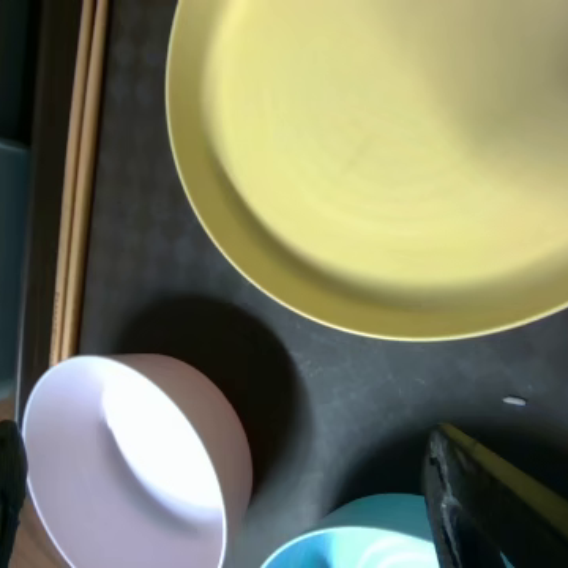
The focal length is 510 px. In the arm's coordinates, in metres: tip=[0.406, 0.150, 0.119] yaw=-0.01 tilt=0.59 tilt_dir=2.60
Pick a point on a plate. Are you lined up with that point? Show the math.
Plate: pixel (448, 155)
Going straight down, the gripper lands at: (366, 342)
Offset right in the picture ≈ 0.021 m
Offset up in the picture ≈ 0.066 m
Picture right, in the arm's axes = (cos(yaw), sin(yaw)) = (cos(-0.01), sin(-0.01)) = (1.000, -0.010)
Picture up, in the arm's axes = (-sin(yaw), cos(yaw)) = (0.010, 1.000)
Move = offset right * picture right + offset up * picture up = 0.021 * (1.000, -0.010) + 0.066 * (0.010, 1.000) = (0.022, 0.066) m
New position = tip + move = (0.406, 0.150) + (0.022, 0.066) = (0.428, 0.216) m
Distance to move = sqrt(0.022^2 + 0.066^2) = 0.070 m
Lined up (within 0.02 m)? 0.070 >= 0.02, so no
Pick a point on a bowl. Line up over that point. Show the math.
Bowl: pixel (133, 431)
Going straight down, the gripper lands at: (366, 342)
Offset right in the picture ≈ -0.127 m
Offset up in the picture ≈ -0.071 m
Picture right, in the arm's axes = (cos(yaw), sin(yaw)) = (cos(-0.01), sin(-0.01)) = (1.000, -0.010)
Picture up, in the arm's axes = (-sin(yaw), cos(yaw)) = (0.010, 1.000)
Move = offset right * picture right + offset up * picture up = -0.127 * (1.000, -0.010) + (-0.071) * (0.010, 1.000) = (-0.128, -0.070) m
New position = tip + move = (0.406, 0.150) + (-0.128, -0.070) = (0.278, 0.080) m
Distance to move = sqrt((-0.128)^2 + (-0.070)^2) = 0.146 m
Lined up before moving (within 0.02 m)? 0.146 >= 0.02, so no
